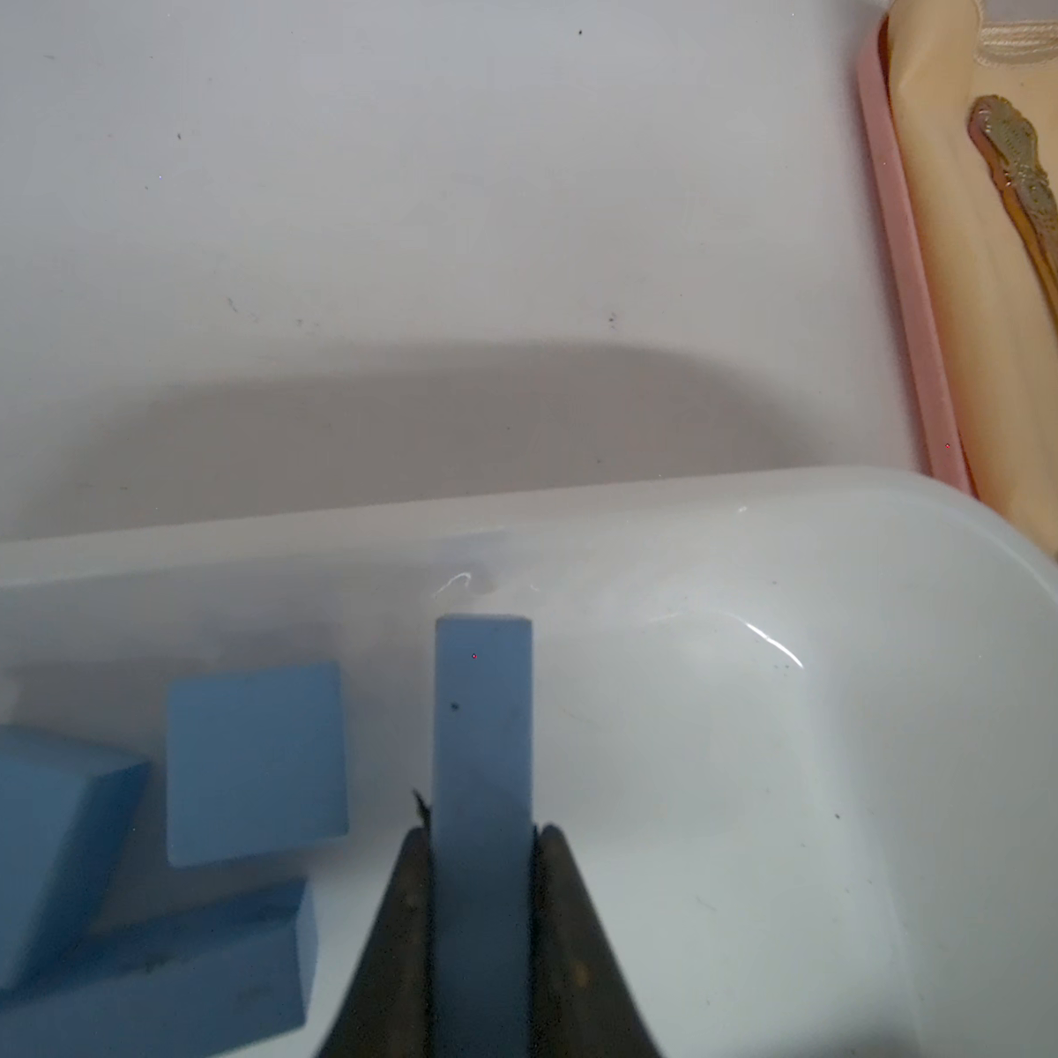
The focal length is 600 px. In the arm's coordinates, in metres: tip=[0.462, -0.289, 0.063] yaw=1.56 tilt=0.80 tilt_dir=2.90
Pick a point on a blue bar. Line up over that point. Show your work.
Blue bar: pixel (482, 714)
Where the gripper would land: (480, 853)
Error right in the image ≈ -0.003 m
Error up in the image ≈ 0.019 m
Image right, in the arm's axes = (cos(yaw), sin(yaw)) = (cos(1.56), sin(1.56)) = (0.011, 1.000)
Image up, in the arm's axes = (-sin(yaw), cos(yaw)) = (-1.000, 0.011)
Move = error right * image right + error up * image up = -0.003 * (0.011, 1.000) + 0.019 * (-1.000, 0.011) = (-0.019, -0.003) m
New position = tip + move = (0.462, -0.289) + (-0.019, -0.003) = (0.443, -0.292) m
Length of the move = sqrt((-0.019)^2 + (-0.003)^2) = 0.019 m
Lined up to begin with (within 0.02 m)? 0.019 < 0.02, so yes
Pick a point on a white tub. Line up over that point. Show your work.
White tub: pixel (830, 513)
Where the gripper would land: (480, 853)
Error right in the image ≈ 0.065 m
Error up in the image ≈ 0.054 m
Image right, in the arm's axes = (cos(yaw), sin(yaw)) = (cos(1.56), sin(1.56)) = (0.011, 1.000)
Image up, in the arm's axes = (-sin(yaw), cos(yaw)) = (-1.000, 0.011)
Move = error right * image right + error up * image up = 0.065 * (0.011, 1.000) + 0.054 * (-1.000, 0.011) = (-0.053, 0.066) m
New position = tip + move = (0.462, -0.289) + (-0.053, 0.066) = (0.409, -0.223) m
Length of the move = sqrt((-0.053)^2 + 0.066^2) = 0.085 m
Lined up to begin with (within 0.02 m)? 0.085 >= 0.02, so no
